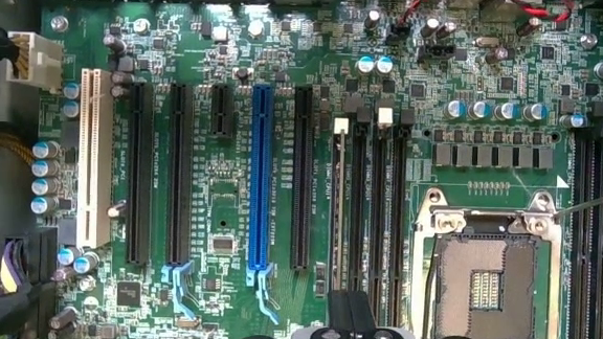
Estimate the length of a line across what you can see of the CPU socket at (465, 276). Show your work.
True span ≈ 7.8 cm
Edge pixels: (411, 275), (560, 279)
Span in the image = √((560 - 411)² + (279 - 275)²) = 149 px
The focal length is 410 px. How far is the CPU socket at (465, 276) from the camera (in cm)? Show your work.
Depth = focal length × true span / span in the image = 410 × 7.8 / 149 = 21.5 cm
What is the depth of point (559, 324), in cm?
21.1
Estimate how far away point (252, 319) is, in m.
0.211
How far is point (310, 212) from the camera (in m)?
0.210
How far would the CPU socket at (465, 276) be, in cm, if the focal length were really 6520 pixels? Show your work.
Depth = focal length × true span / span in the image = 6520 × 7.8 / 149 = 341.3 cm
